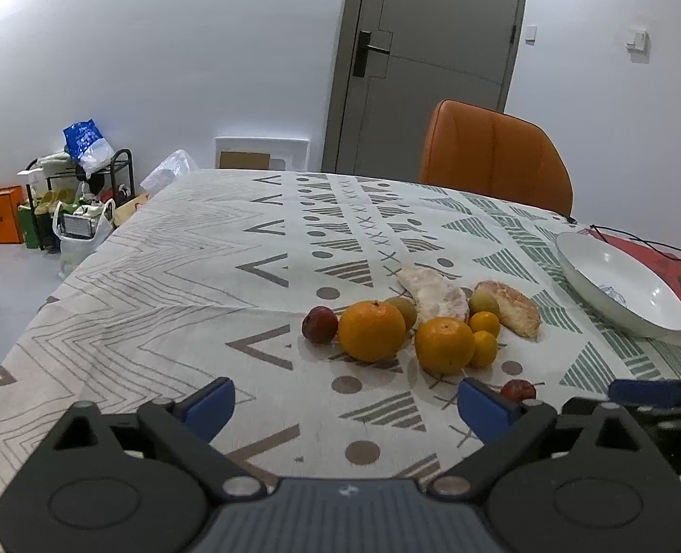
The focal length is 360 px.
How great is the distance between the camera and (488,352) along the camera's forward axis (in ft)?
0.74

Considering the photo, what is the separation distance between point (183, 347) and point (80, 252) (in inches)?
59.85

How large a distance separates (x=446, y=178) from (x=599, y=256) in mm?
412

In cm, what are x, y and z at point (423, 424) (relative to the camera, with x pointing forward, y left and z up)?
(18.7, -4.7, -8.4)

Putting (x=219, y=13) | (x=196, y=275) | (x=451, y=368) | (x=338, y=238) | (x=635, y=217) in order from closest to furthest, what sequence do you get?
(x=451, y=368) < (x=196, y=275) < (x=338, y=238) < (x=635, y=217) < (x=219, y=13)

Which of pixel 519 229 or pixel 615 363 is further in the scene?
pixel 519 229

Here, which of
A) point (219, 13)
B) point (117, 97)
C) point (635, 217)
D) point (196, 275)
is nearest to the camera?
point (196, 275)

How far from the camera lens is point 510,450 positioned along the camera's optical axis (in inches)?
2.62

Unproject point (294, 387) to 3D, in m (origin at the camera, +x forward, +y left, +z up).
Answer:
(0.200, 0.027, -0.064)

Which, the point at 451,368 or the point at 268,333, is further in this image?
the point at 268,333

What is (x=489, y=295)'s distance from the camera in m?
0.28

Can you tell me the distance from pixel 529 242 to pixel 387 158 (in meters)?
1.38

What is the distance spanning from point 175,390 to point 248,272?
127mm

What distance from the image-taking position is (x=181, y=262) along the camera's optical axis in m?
0.29

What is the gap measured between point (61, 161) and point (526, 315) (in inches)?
77.78

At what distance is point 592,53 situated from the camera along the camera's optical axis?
2.989 ft

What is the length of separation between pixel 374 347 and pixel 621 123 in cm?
125.2

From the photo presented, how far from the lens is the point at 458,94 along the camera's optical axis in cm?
155.0

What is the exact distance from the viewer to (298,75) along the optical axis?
145.9 centimetres

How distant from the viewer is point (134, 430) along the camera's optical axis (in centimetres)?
7.7

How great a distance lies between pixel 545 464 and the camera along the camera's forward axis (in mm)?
57

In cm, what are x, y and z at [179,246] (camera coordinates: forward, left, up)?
(31.1, 15.0, 3.0)

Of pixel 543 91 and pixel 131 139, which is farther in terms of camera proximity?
pixel 131 139
